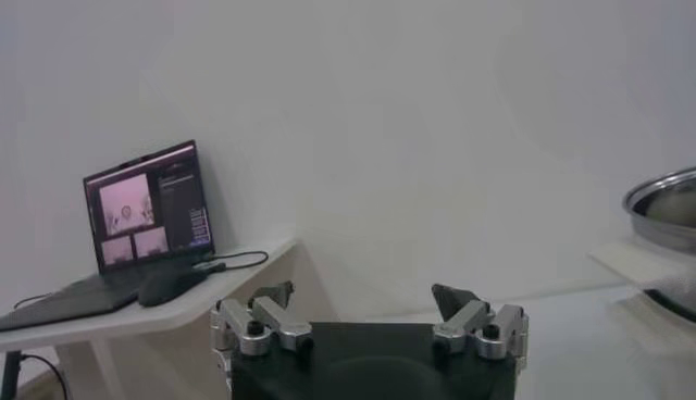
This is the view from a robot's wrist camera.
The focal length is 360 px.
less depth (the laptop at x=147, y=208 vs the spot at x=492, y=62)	the spot at x=492, y=62
